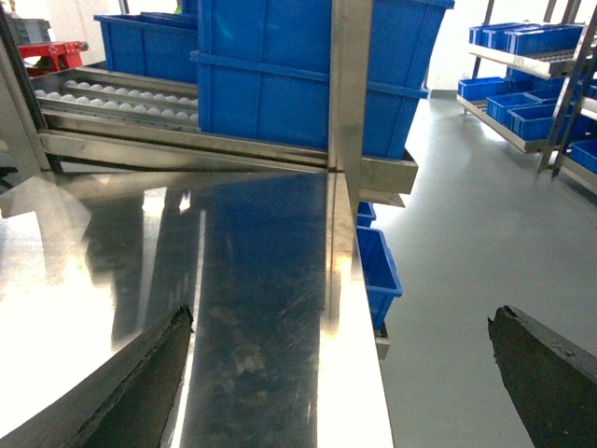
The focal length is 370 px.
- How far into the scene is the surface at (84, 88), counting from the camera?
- Roughly 41.2in from the viewpoint.
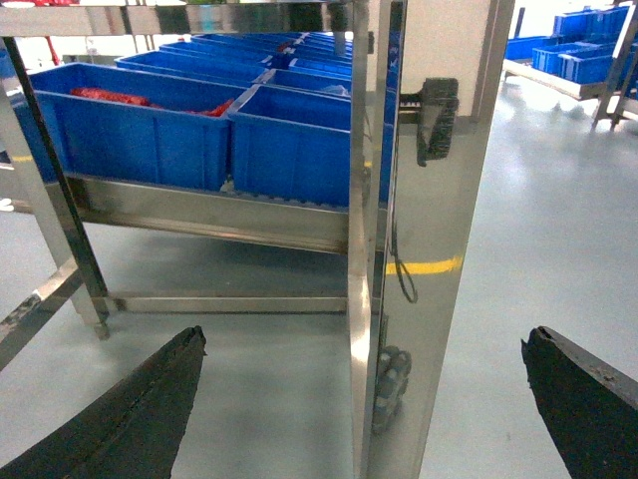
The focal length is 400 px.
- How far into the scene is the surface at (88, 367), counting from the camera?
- Roughly 32.7in from the viewpoint.
